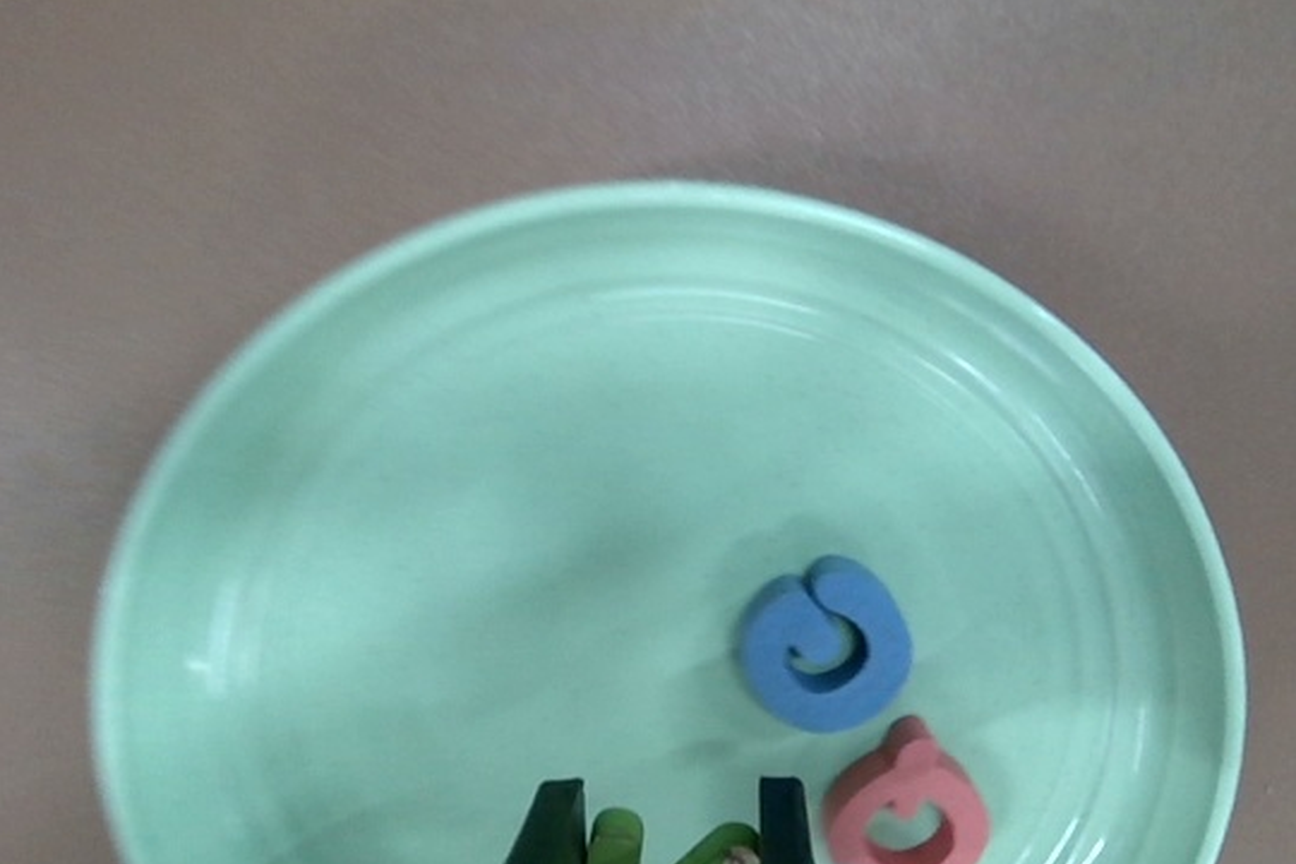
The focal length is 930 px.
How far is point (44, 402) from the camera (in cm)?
16.6
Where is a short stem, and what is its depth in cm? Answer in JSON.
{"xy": [910, 807], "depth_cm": 18.0}
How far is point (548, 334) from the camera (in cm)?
16.0
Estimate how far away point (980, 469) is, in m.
0.166
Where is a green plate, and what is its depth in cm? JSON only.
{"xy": [440, 536], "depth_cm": 17.1}
